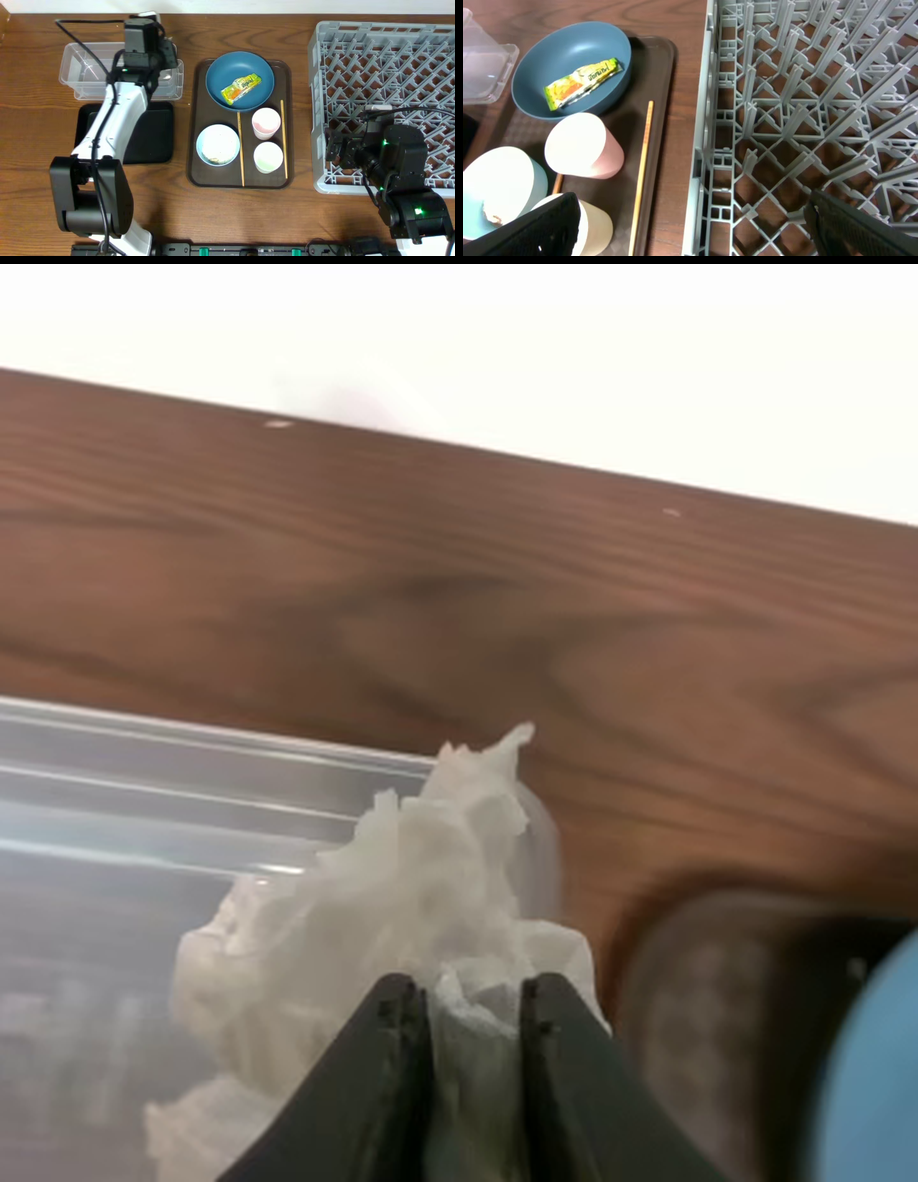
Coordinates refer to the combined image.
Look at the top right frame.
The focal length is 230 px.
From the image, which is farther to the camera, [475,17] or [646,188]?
[475,17]

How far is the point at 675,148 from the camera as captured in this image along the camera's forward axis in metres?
0.341

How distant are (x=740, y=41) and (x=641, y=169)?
261 millimetres

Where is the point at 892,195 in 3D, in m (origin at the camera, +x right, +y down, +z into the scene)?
(0.239, 0.081, 0.268)

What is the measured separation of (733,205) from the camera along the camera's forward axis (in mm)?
283

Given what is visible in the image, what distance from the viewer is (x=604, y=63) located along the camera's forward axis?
1.235 feet

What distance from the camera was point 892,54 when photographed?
335 millimetres

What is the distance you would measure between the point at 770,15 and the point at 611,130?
1.085 ft

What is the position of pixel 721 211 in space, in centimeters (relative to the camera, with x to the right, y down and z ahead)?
(4.1, 10.4, 28.2)

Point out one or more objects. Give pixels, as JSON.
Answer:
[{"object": "rack", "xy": [804, 107]}]

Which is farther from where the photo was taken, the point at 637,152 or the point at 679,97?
the point at 679,97

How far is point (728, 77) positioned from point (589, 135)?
8.70 inches

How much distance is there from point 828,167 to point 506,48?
626mm

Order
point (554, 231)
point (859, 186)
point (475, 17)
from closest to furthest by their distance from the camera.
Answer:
point (554, 231) → point (859, 186) → point (475, 17)

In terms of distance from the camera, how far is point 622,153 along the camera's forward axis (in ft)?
1.128

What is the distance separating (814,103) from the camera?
1.057 feet

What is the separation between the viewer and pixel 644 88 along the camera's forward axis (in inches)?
15.47

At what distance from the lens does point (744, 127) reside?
0.964 feet
